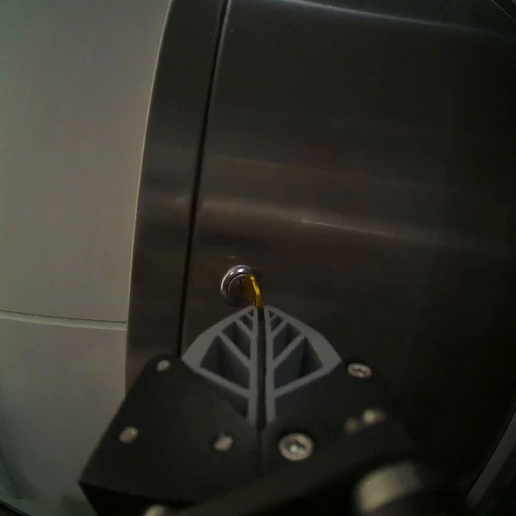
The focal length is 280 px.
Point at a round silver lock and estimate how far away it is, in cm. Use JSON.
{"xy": [235, 283], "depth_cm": 13.8}
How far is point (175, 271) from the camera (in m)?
0.130
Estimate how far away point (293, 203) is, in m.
0.142
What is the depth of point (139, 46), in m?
0.114
